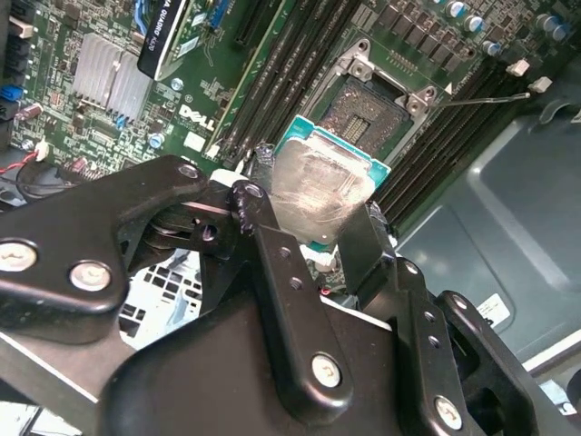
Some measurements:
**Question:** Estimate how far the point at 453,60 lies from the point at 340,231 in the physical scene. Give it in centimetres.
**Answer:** Straight line: 14.8 centimetres.

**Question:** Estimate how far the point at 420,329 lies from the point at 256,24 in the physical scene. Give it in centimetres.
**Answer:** Straight line: 20.0 centimetres.

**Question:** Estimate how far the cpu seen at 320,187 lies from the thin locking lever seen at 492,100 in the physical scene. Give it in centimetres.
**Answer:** Straight line: 16.9 centimetres.

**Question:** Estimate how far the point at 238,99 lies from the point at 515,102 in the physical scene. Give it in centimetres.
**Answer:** Straight line: 18.7 centimetres.

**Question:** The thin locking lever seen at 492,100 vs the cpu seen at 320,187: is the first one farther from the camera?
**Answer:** Yes.

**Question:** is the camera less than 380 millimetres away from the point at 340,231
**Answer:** Yes.

